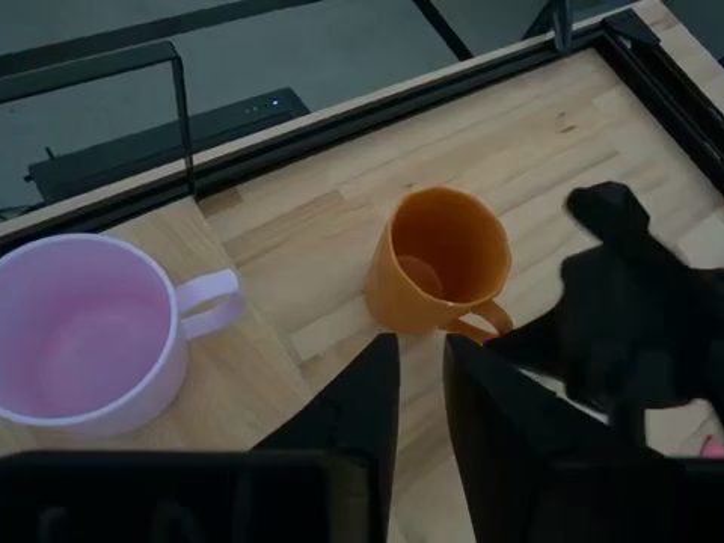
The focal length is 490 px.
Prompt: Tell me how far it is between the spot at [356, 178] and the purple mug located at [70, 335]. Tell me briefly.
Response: Somewhere around 25.5 cm.

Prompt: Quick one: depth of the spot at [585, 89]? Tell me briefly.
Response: I'd estimate 56.6 cm.

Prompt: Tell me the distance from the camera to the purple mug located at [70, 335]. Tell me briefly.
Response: Roughly 28.2 cm from the viewpoint.

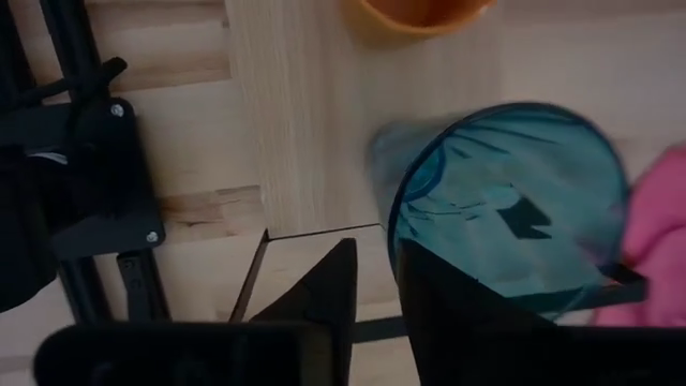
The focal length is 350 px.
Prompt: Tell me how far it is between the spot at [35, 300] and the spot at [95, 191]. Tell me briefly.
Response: Somewhere around 14.9 cm.

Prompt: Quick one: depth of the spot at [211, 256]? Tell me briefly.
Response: I'd estimate 33.1 cm.

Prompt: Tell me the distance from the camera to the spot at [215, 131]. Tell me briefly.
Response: Roughly 29.9 cm from the viewpoint.

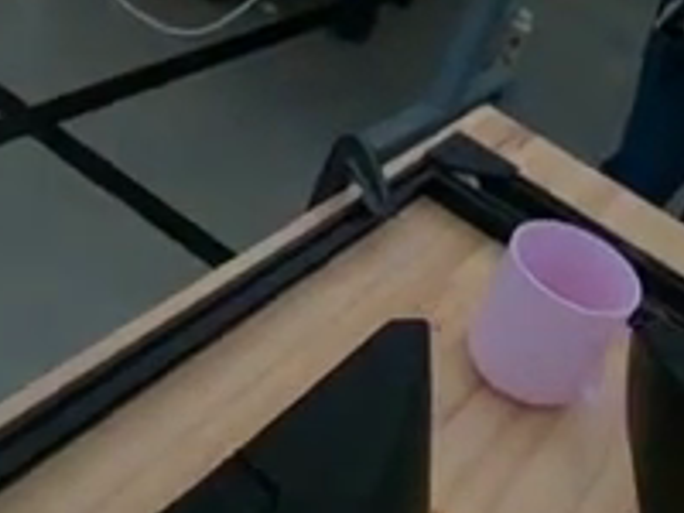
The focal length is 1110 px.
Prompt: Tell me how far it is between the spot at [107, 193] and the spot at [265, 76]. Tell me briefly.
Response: Somewhere around 72.1 cm.

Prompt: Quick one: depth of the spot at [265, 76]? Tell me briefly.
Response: I'd estimate 291.8 cm.

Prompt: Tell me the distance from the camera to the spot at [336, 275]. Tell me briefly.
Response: Roughly 73.9 cm from the viewpoint.

